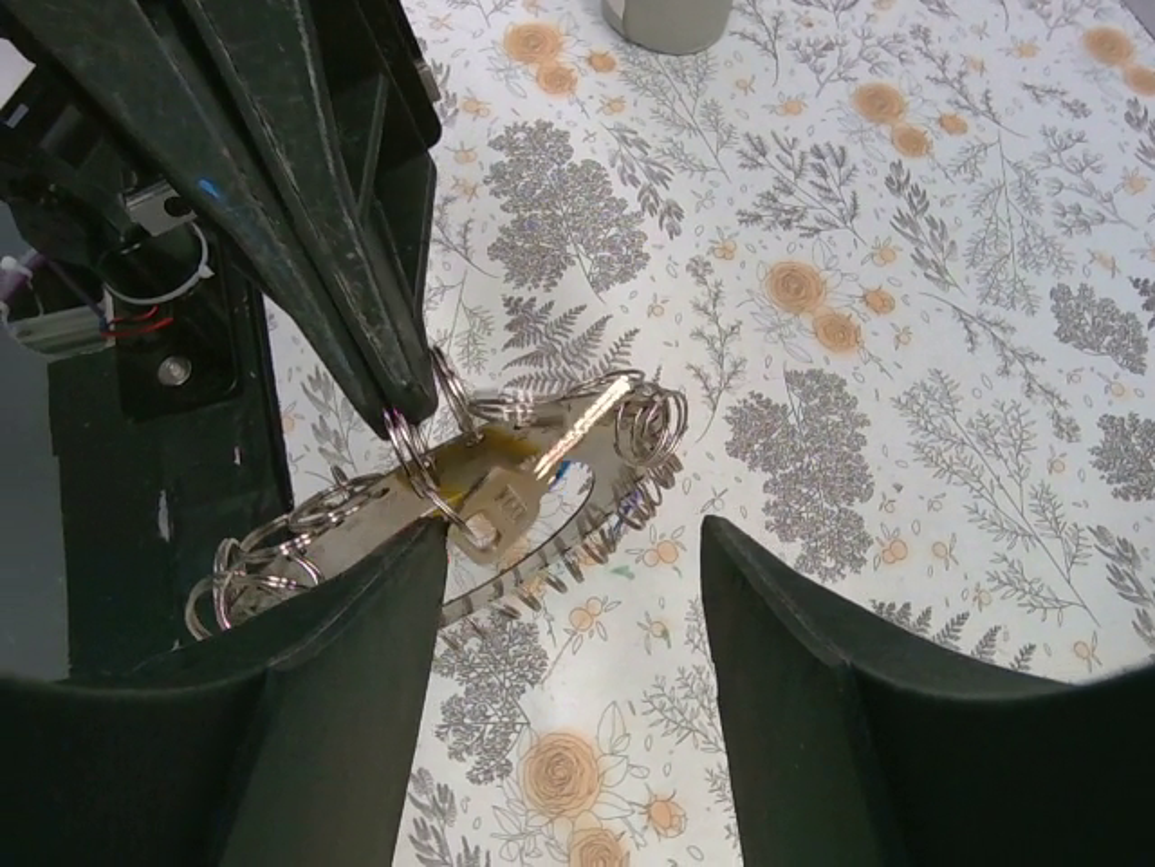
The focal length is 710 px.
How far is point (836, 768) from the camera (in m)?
0.070
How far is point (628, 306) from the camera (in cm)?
45.6
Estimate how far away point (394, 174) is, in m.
0.167
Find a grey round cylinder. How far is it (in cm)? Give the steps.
Location: (659, 26)
Endpoints: (612, 27), (724, 27)
Size in the image = 724 - 612 = 112 px
Physical size ≈ 8.4 cm
Distance = focal length * physical size / size in the image = 710 * 8.4 / 112 = 53.2 cm
